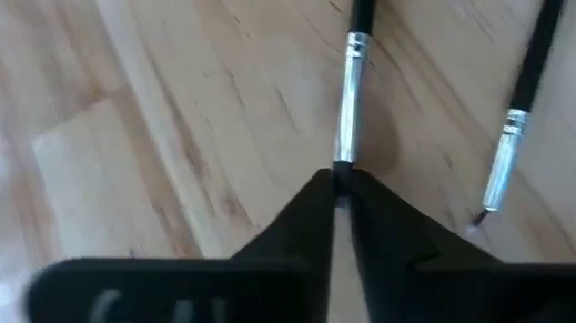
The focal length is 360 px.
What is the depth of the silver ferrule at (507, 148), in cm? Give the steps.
Physical size ≈ 3.1 cm
Edge pixels: (488, 209), (519, 110)
Size in pixels = √((519 - 488)² + (209 - 110)²) = 104 px
Depth = focal length × physical size / size in pixels = 360 × 3.1 / 104 = 10.7 cm
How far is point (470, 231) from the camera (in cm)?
10.3
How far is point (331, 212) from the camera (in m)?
0.076
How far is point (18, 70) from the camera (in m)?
0.141
